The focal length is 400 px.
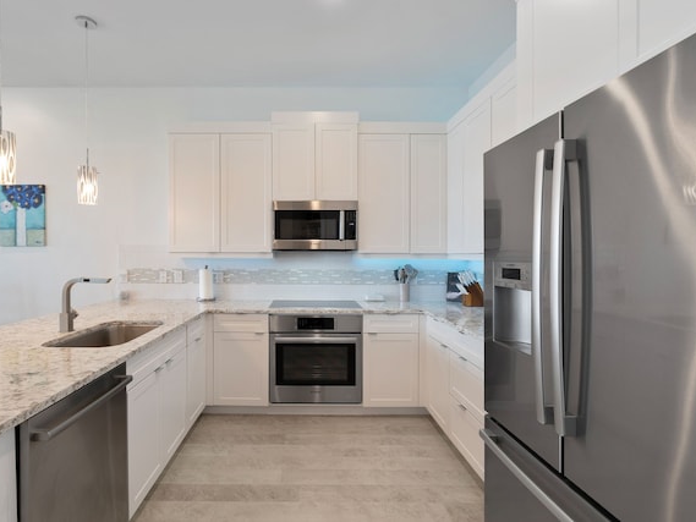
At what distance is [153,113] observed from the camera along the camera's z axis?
379 cm

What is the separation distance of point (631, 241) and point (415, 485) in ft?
6.51

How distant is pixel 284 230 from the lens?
11.4 feet

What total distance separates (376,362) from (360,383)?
211mm

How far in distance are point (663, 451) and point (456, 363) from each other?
1.78 m

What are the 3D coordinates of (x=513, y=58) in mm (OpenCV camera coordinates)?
(1242, -1529, 3060)

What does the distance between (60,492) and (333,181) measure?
2.74 m

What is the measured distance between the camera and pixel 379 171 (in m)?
3.53

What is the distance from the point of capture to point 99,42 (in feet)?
9.73

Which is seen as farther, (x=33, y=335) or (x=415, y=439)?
(x=415, y=439)

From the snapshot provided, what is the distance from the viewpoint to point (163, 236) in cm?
380

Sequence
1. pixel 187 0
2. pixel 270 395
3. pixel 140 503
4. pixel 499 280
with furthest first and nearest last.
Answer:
pixel 270 395 > pixel 187 0 > pixel 140 503 > pixel 499 280

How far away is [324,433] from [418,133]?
2.57 meters

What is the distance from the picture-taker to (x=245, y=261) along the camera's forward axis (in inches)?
150

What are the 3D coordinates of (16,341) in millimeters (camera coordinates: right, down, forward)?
(-1569, 382, 1885)

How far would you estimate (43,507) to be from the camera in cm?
122

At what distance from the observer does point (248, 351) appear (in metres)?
3.25

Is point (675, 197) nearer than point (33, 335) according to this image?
Yes

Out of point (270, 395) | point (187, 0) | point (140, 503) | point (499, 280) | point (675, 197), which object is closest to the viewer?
point (675, 197)

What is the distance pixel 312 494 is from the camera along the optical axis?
2226 mm

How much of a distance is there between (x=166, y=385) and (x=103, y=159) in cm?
256

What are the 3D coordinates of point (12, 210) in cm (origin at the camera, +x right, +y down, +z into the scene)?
(-316, -47, 375)

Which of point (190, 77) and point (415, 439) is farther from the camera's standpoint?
point (190, 77)
